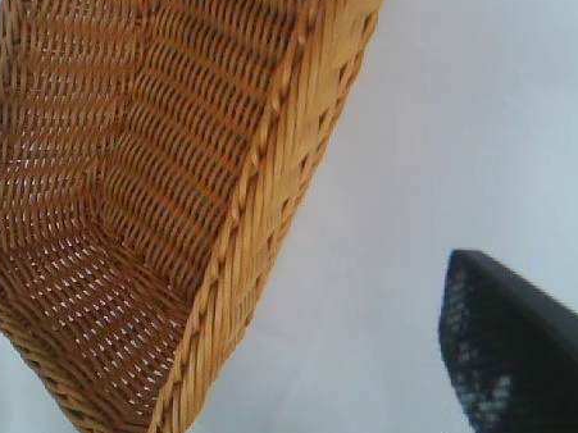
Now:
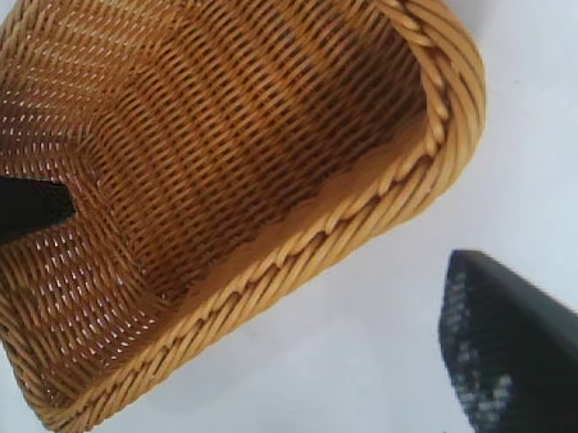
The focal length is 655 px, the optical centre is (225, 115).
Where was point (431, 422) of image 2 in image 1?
[432, 422]
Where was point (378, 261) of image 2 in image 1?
[380, 263]
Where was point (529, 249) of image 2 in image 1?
[530, 250]
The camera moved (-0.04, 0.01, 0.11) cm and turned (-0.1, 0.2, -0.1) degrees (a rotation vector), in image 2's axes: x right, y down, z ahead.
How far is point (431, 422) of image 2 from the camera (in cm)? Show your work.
Match in image 1: (432, 422)
Lens distortion: small
Corrected for the turn = (432, 422) rotated by (0.1, -0.2, 0.1) degrees = (429, 421)
Shift in x = 429 − 431 = -2 px, too small to triangulate
Depth by eye ≈ 28.4 cm
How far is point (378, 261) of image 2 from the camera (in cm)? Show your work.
Match in image 1: (380, 263)
Lens distortion: small
Corrected for the turn = (380, 263) rotated by (0.1, -0.2, 0.1) degrees = (377, 262)
Shift in x = 377 − 378 = -1 px, too small to triangulate
Depth by eye ≈ 29.5 cm
